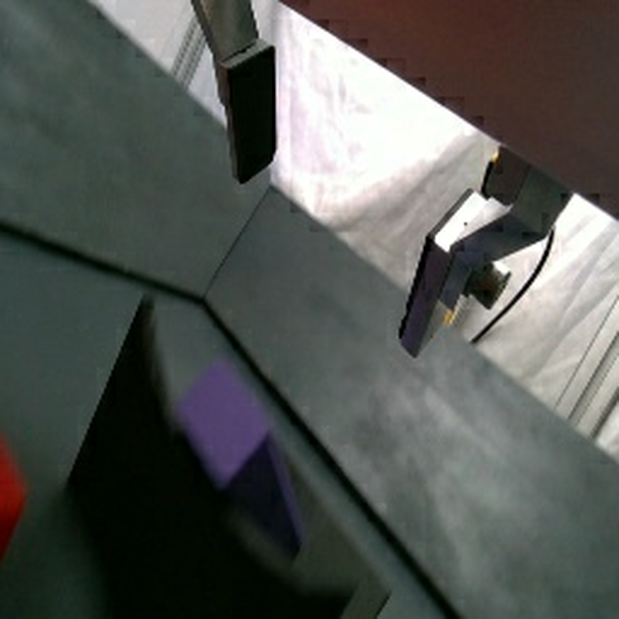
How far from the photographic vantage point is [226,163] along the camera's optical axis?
525 mm

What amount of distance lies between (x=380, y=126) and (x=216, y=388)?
0.563 m

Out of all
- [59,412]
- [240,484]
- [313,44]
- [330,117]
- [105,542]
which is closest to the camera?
[240,484]

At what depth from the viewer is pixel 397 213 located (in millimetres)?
582

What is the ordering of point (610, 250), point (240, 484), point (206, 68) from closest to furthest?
point (240, 484) < point (610, 250) < point (206, 68)

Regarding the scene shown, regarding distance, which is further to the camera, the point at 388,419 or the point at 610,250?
the point at 610,250

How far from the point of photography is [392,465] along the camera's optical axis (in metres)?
0.345

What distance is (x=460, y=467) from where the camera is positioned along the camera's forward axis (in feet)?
1.127

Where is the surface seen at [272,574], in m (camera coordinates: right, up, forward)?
(-0.009, -0.058, 0.111)

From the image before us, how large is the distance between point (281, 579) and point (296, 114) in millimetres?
677

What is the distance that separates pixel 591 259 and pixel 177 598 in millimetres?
542

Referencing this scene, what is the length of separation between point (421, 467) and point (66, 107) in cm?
41.0

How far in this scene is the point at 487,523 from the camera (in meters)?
0.316

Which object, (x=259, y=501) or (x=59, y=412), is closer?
(x=259, y=501)

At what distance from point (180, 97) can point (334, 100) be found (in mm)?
300

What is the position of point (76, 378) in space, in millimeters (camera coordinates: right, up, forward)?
(-136, -30, 226)

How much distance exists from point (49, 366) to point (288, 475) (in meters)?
0.148

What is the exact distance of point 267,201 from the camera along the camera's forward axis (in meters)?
0.579

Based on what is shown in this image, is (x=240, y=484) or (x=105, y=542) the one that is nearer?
(x=240, y=484)

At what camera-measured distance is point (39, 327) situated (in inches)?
9.48

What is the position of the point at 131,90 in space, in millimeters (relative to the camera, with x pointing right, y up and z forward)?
(-185, 180, 407)

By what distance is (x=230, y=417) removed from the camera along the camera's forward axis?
0.422ft

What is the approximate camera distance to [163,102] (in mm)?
444
